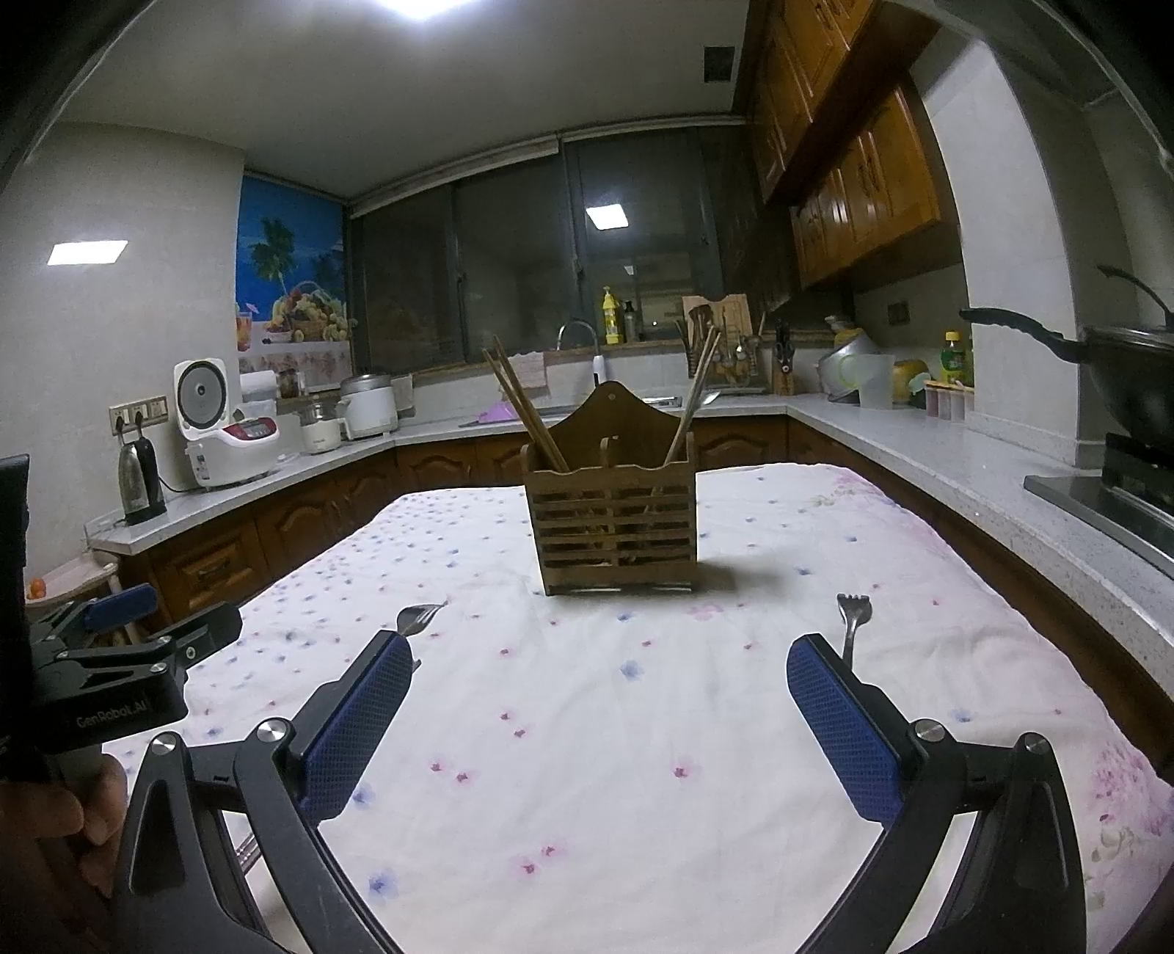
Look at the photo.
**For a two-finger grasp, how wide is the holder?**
143 millimeters

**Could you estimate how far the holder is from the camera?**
385 millimeters

